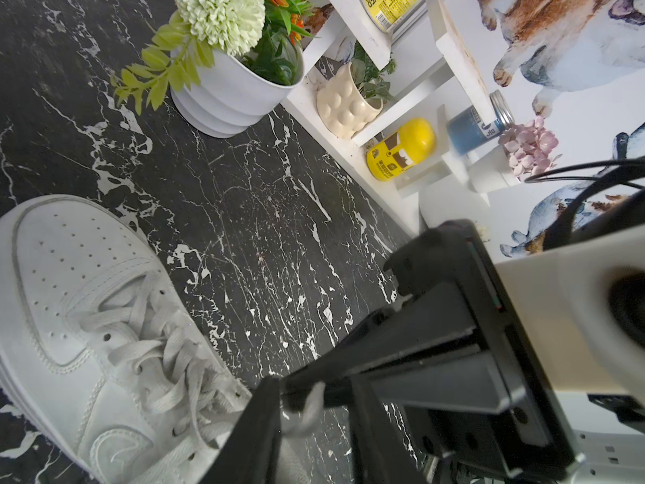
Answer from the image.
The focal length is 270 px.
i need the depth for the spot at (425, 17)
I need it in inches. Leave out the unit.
23.8
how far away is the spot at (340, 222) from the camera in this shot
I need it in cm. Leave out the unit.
45.0
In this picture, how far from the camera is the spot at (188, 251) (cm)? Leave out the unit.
26.5
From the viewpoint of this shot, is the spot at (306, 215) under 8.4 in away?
No
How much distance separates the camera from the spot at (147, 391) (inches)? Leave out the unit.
5.8
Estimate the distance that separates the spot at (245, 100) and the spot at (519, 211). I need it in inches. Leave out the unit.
24.3
